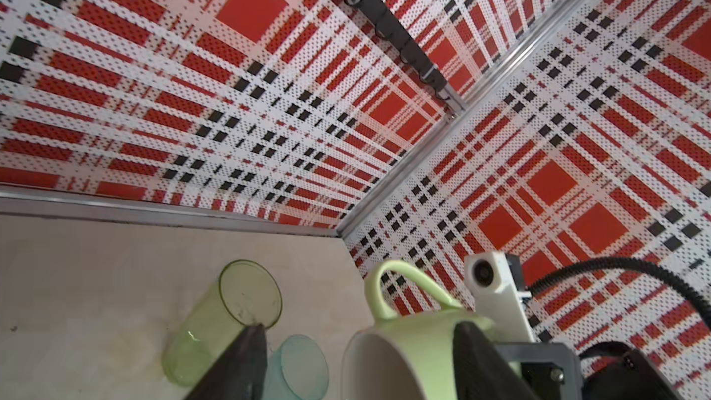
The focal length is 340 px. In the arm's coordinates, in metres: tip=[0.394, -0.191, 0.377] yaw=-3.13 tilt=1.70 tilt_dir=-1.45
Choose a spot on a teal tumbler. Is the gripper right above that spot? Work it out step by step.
Teal tumbler: at (294, 379)
Going straight down, the gripper lands: below the picture
Error right in the picture ~ 0.131 m
Error up in the picture ~ 0.232 m
Picture right, in the arm's axes = (cos(yaw), sin(yaw)) = (cos(-3.13), sin(-3.13)) = (-1.000, -0.012)
Picture up, in the arm's axes = (-sin(yaw), cos(yaw)) = (0.012, -1.000)
Move = error right * picture right + error up * picture up = 0.131 * (-1.000, -0.012) + 0.232 * (0.012, -1.000) = (-0.128, -0.234) m
New position = tip + move = (0.394, -0.191) + (-0.128, -0.234) = (0.266, -0.425) m
Distance to move = sqrt((-0.128)**2 + (-0.234)**2) = 0.267 m
Lined up (within 0.02 m)? 0.267 >= 0.02, so no
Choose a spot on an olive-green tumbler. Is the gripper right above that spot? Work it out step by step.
Olive-green tumbler: at (215, 320)
Going straight down, the gripper lands: below the picture
Error right in the picture ~ 0.010 m
Error up in the picture ~ 0.212 m
Picture right, in the arm's axes = (cos(yaw), sin(yaw)) = (cos(-3.13), sin(-3.13)) = (-1.000, -0.012)
Picture up, in the arm's axes = (-sin(yaw), cos(yaw)) = (0.012, -1.000)
Move = error right * picture right + error up * picture up = 0.010 * (-1.000, -0.012) + 0.212 * (0.012, -1.000) = (-0.007, -0.212) m
New position = tip + move = (0.394, -0.191) + (-0.007, -0.212) = (0.387, -0.403) m
Distance to move = sqrt((-0.007)**2 + (-0.212)**2) = 0.212 m
Lined up (within 0.02 m)? 0.212 >= 0.02, so no
